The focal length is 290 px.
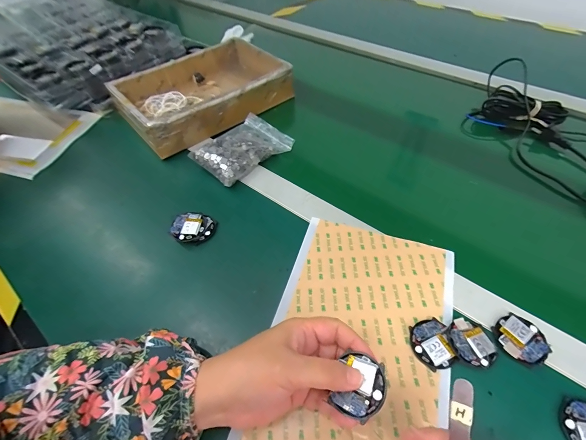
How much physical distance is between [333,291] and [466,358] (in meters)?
0.13

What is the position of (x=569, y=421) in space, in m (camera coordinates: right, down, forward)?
(0.225, 0.163, 0.237)

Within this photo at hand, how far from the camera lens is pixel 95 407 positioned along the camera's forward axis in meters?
0.21

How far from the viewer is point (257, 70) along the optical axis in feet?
1.96

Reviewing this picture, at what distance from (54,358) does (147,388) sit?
0.09 m

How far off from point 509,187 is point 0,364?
3.240ft

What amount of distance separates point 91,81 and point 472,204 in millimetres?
974

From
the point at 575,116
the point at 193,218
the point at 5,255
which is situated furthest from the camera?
the point at 5,255

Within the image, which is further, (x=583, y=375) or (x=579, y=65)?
(x=579, y=65)

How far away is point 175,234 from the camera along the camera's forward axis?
0.36 meters

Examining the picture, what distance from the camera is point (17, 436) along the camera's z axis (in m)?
0.20

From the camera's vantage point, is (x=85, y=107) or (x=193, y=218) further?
(x=85, y=107)

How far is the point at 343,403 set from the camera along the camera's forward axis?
0.21 m

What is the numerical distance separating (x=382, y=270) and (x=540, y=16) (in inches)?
93.56

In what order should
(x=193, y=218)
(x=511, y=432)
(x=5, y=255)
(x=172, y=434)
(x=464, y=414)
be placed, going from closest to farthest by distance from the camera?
(x=464, y=414) → (x=172, y=434) → (x=511, y=432) → (x=193, y=218) → (x=5, y=255)

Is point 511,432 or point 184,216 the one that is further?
point 184,216

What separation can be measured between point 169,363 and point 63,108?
582 mm

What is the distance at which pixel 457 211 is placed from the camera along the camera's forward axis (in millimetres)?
862

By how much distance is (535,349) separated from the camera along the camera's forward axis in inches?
10.51

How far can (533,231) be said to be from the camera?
742 millimetres

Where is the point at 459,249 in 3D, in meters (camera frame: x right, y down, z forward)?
(0.494, 0.087, 0.865)

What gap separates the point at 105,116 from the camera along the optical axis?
0.57 m

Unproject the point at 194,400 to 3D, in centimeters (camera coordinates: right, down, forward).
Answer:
(-6.9, 12.6, 20.4)
